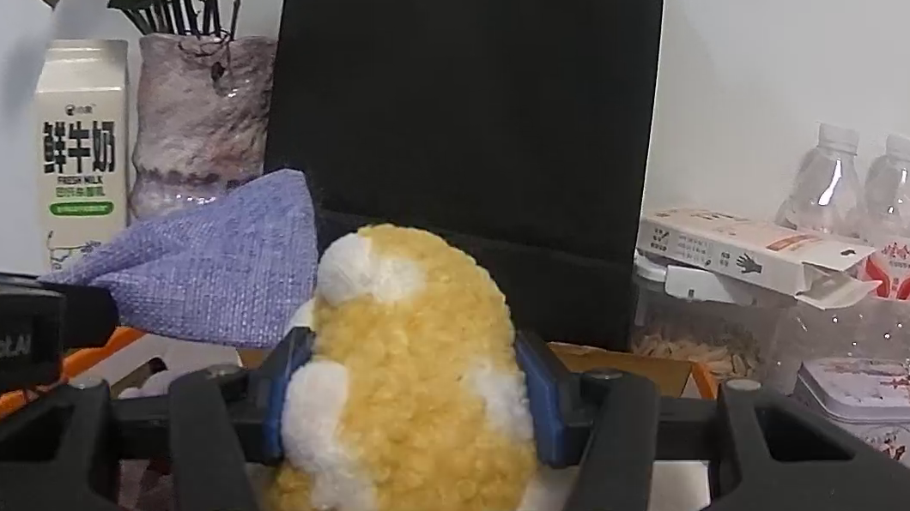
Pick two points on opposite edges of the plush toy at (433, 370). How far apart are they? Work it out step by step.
Real size ≈ 4.1 cm
Opposite edges: (298, 370), (520, 371)
Size in pixels = sqrt((520 - 298)^2 + (371 - 370)^2) = 222 px
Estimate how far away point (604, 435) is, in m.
0.077
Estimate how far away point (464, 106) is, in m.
0.390
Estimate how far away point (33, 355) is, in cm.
9.6
